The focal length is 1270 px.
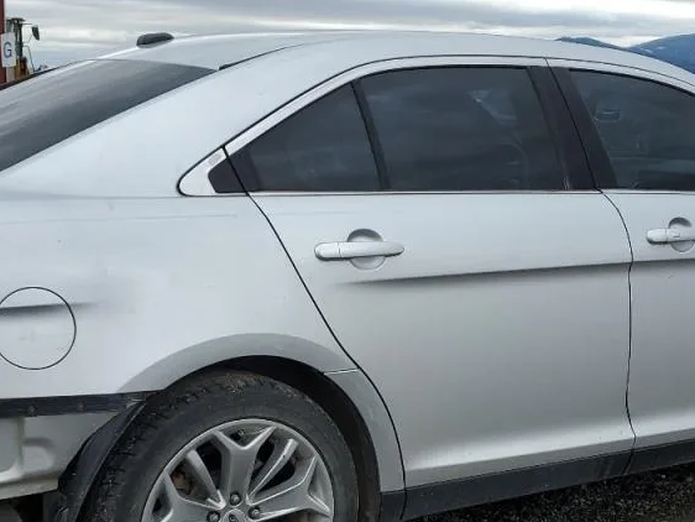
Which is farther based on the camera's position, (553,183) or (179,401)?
(553,183)

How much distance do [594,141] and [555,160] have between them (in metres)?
0.17

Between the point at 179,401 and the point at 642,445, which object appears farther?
the point at 642,445

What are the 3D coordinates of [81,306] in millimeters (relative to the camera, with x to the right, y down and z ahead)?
(-605, 103, 2873)

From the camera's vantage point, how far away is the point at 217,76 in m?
3.39

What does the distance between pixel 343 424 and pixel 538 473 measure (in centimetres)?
66

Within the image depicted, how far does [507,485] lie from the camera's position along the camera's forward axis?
11.8 ft

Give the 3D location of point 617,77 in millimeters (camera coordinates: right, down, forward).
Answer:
(859, -581, 4082)

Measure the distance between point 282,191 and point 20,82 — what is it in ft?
4.27

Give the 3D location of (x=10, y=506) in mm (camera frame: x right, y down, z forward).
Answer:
(-801, 583, 2979)

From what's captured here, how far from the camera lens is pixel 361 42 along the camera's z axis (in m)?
3.67

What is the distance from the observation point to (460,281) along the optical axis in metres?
3.43

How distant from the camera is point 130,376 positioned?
9.47ft

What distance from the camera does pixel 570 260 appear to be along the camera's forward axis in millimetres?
3641

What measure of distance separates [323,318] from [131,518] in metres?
0.69

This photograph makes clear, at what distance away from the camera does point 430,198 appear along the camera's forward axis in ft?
11.4

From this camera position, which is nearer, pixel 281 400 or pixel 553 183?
pixel 281 400

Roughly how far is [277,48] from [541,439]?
134 centimetres

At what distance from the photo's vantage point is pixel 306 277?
3186mm

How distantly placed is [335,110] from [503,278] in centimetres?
65

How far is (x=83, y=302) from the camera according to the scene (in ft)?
9.44
